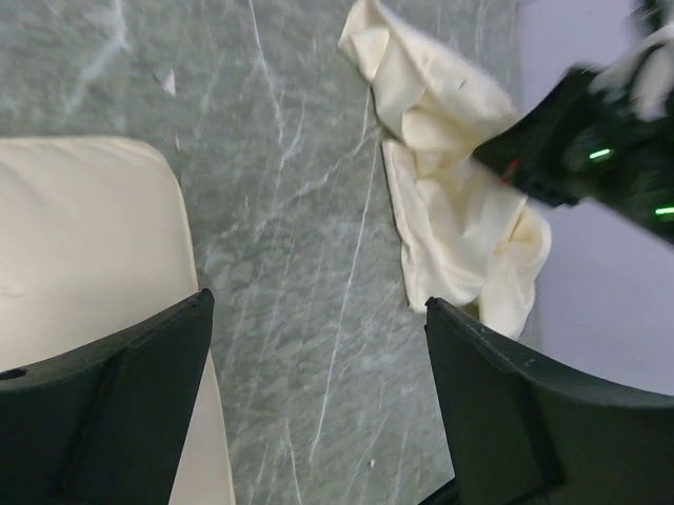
distance from the pillow at x=84, y=242 to point x=394, y=138 is roughly 34.9cm
Between the pillow at x=84, y=242 and point x=547, y=32, the one that lies farther from the camera is point x=547, y=32.
The real-world distance between point x=330, y=455 and point x=209, y=52 is approximately 35.9cm.
